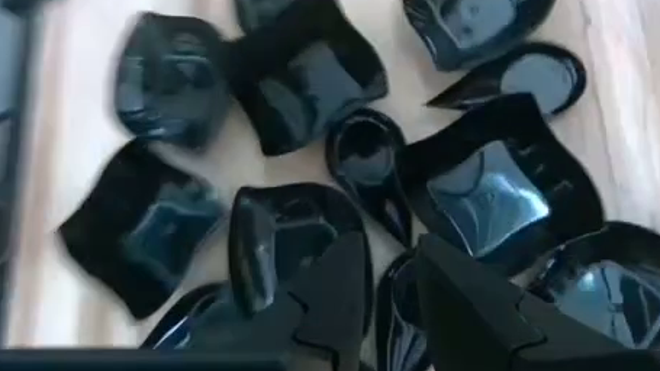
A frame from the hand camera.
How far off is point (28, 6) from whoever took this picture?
Depth: 387 millimeters.
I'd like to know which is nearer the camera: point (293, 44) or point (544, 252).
Point (544, 252) sits closer.
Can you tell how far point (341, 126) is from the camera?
Point (341, 126) sits about 298 millimeters away.
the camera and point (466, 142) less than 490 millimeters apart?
yes
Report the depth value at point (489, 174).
It's about 258 millimeters away.
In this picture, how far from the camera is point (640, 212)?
The camera is 263 millimeters from point (640, 212).
